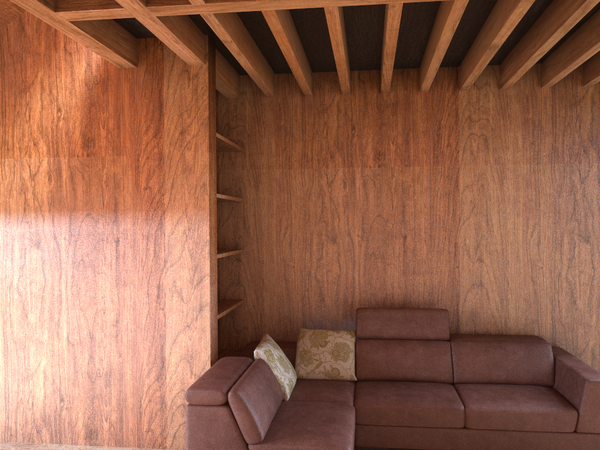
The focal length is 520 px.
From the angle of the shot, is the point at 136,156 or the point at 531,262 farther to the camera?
the point at 531,262

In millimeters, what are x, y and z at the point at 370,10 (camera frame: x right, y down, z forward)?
(323, -1141, 2730)

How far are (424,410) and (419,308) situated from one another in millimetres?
786

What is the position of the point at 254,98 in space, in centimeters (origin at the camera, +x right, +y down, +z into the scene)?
(-40, -97, 389)

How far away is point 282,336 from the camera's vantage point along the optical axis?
388 centimetres

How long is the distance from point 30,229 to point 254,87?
182 centimetres

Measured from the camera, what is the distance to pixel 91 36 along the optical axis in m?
2.61

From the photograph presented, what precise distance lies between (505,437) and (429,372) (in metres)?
0.61

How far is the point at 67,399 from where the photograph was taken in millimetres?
3188

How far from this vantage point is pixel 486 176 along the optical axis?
3.70 m

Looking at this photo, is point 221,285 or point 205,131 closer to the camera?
point 205,131

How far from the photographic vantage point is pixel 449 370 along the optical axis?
3.38 meters

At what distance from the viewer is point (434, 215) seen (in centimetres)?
375

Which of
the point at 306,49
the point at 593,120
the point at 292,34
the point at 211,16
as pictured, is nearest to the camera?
the point at 211,16

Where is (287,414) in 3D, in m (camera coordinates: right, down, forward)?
(-0.11, 1.01, 2.81)

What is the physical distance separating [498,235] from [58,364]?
9.95ft

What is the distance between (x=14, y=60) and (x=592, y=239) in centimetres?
398

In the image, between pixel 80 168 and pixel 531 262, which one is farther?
pixel 531 262

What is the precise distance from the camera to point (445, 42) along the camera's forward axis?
2.72 metres

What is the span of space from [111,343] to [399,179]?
7.29 ft

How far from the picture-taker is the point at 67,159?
125 inches

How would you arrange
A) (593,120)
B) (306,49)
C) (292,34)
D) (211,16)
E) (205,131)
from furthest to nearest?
(593,120) → (306,49) → (205,131) → (292,34) → (211,16)

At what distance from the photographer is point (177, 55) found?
309 cm
